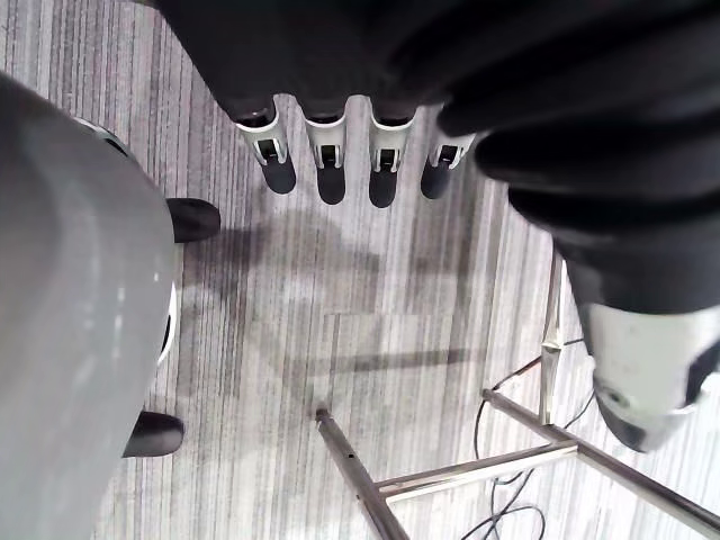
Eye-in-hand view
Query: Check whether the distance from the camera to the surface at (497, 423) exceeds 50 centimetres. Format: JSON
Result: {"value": true}
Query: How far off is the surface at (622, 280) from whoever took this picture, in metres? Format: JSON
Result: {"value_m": 0.075}
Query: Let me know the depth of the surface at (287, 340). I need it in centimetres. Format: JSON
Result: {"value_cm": 60.2}
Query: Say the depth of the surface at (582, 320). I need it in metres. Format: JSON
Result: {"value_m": 0.096}
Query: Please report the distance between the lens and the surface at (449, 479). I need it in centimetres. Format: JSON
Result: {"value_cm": 48.5}
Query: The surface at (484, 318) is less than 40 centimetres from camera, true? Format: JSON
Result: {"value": false}
